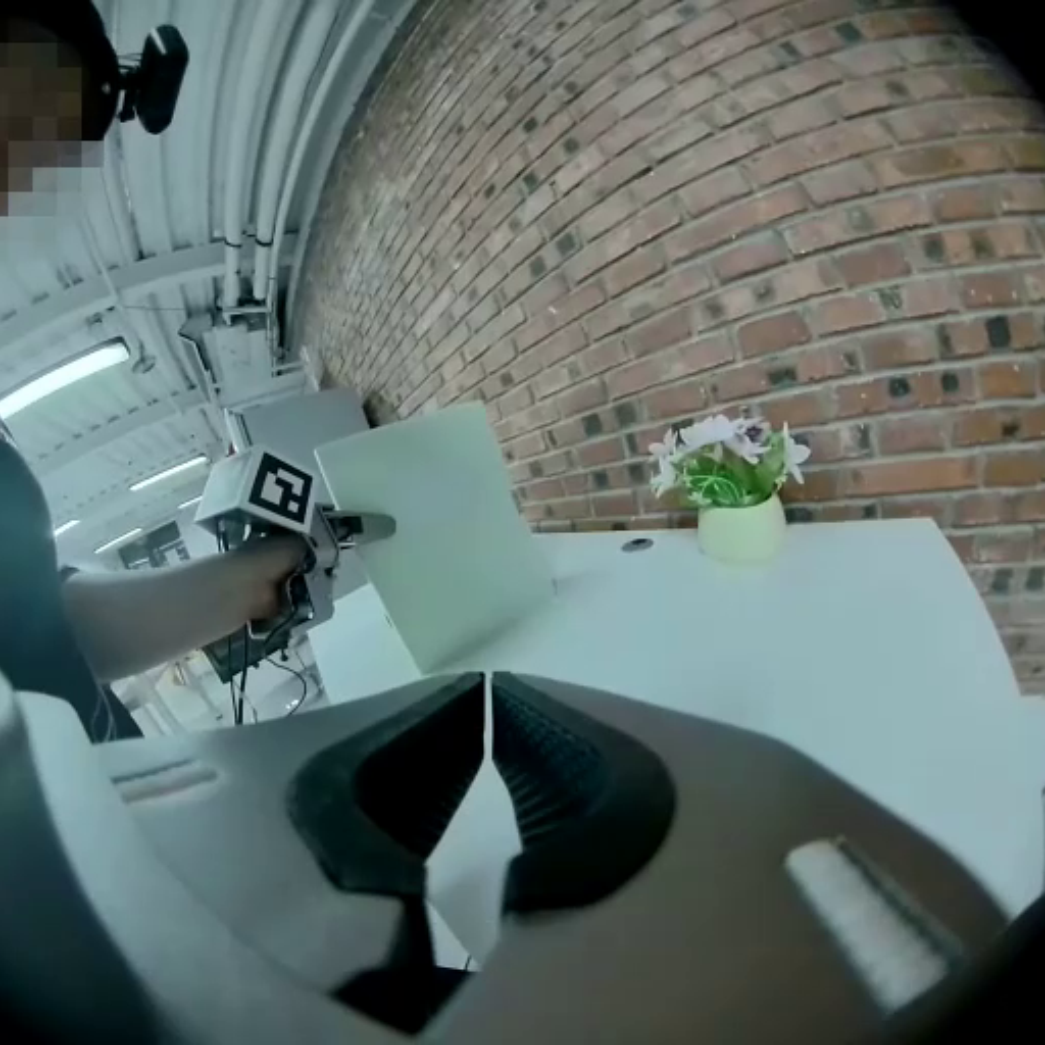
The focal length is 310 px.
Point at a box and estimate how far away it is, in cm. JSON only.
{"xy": [435, 533], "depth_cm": 39.5}
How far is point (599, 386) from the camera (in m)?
0.559
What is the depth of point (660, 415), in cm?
49.3
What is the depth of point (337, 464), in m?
0.342
